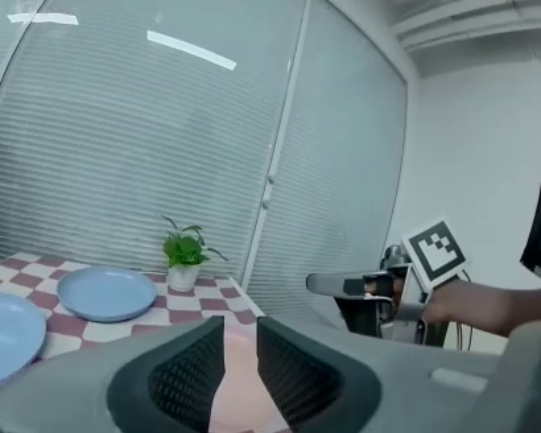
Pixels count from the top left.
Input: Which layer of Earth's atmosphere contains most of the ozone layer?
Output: The stratosphere
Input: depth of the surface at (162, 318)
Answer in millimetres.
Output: 395 mm
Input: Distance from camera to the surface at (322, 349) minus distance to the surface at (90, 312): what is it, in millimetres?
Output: -230 mm
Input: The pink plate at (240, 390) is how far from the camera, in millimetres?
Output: 271 mm
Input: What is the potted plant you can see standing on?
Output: The potted plant is standing on the table with the checkered cloth.
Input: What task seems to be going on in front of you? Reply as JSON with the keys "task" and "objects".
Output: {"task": "handling or arranging plates on a table using grippers", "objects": ["plates", "checkered tablecloth", "hand-held gripper"]}
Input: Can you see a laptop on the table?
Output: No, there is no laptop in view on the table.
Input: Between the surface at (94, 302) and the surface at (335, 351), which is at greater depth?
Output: The surface at (94, 302)
